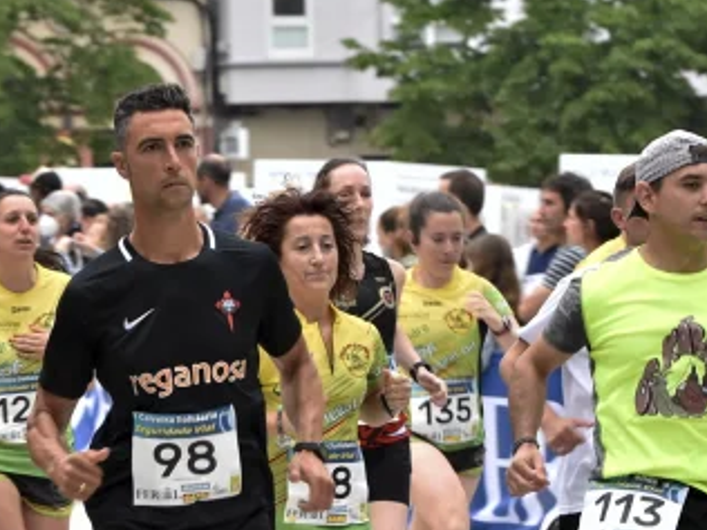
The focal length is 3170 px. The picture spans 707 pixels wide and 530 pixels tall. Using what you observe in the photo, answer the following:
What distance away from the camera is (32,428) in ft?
27.0

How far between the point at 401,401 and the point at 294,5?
42579 millimetres

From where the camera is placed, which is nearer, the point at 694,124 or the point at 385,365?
the point at 385,365

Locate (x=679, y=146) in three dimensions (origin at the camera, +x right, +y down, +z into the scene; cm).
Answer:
(90, -33, 882)

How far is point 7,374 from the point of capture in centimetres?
1192

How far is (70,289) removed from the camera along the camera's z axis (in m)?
8.15

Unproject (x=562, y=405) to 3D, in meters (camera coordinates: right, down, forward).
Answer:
(0.95, 0.64, 14.47)

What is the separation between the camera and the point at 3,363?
11.9 m

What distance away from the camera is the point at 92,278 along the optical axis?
322 inches

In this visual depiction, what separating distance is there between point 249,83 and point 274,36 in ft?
3.06

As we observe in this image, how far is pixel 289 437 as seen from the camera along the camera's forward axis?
8.73 m

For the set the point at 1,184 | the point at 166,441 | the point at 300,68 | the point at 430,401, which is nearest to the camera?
the point at 166,441

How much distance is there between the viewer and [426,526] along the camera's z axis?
1258cm

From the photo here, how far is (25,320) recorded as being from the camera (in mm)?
12073

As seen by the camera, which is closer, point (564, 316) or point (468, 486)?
point (564, 316)

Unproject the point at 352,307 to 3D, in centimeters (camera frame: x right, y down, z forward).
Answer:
(0, 15, 1101)

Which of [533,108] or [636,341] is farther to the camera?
[533,108]

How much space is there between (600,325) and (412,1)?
3744 cm

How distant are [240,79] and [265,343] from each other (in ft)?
144

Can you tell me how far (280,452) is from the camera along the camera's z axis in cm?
951

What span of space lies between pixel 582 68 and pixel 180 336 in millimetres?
36357

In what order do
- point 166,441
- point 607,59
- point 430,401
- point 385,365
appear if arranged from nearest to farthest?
1. point 166,441
2. point 385,365
3. point 430,401
4. point 607,59

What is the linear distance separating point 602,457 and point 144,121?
5.62ft
